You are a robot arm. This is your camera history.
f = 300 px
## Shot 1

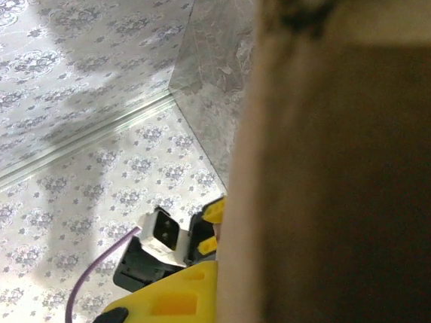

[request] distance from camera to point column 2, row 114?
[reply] 431 mm.
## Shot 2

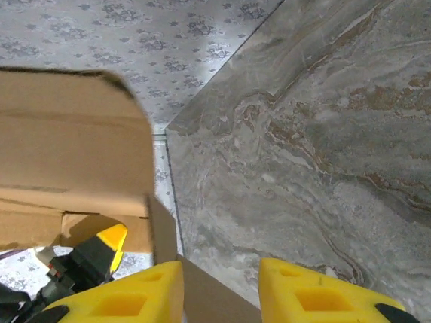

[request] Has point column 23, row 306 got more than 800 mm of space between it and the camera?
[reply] No.
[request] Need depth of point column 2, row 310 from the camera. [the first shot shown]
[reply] 647 mm.
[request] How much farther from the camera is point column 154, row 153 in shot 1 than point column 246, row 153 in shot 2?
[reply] 209 mm.
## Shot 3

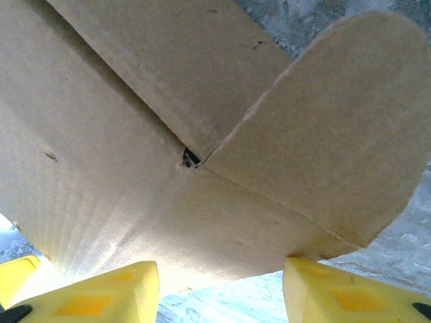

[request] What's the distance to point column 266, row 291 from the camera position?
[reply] 199 mm.
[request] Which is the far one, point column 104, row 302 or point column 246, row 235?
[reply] Point column 246, row 235.
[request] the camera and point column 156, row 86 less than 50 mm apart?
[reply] No.
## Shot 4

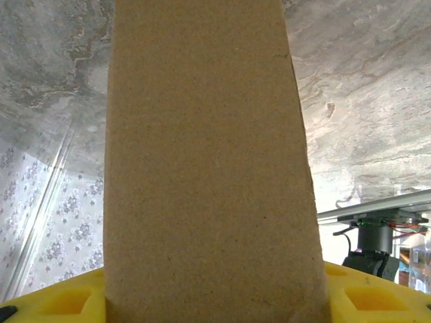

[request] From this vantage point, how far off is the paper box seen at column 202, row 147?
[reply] 73 mm.
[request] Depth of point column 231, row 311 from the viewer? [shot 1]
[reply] 61 mm.
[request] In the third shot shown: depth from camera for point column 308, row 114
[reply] 68 mm.
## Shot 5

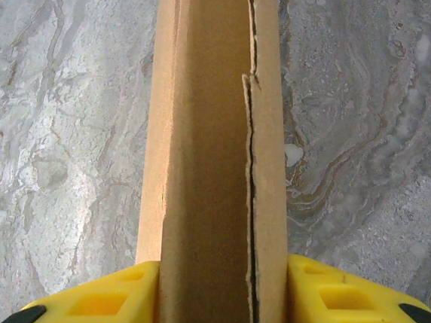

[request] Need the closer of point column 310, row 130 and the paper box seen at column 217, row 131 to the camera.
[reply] The paper box seen at column 217, row 131.
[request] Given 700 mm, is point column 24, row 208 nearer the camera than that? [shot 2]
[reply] Yes.
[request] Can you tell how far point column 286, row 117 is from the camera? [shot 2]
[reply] 463 mm.
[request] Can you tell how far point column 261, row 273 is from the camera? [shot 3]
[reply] 112 mm.
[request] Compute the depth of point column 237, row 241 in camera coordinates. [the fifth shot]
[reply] 78 mm.
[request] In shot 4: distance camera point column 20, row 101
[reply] 370 mm.
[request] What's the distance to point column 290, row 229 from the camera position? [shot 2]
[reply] 470 mm.
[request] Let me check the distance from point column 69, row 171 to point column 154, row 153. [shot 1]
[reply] 207 mm.
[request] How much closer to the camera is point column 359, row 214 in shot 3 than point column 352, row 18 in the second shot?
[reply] 272 mm.
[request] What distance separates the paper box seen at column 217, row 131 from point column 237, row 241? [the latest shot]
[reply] 31 mm.
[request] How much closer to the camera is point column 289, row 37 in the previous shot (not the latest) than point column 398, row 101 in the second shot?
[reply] 144 mm.
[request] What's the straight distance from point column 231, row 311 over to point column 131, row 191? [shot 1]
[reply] 719 mm.
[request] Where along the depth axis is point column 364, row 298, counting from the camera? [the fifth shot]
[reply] 67 mm.
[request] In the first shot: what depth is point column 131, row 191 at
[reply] 745 mm.
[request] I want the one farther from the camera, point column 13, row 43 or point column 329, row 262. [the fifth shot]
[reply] Point column 13, row 43.
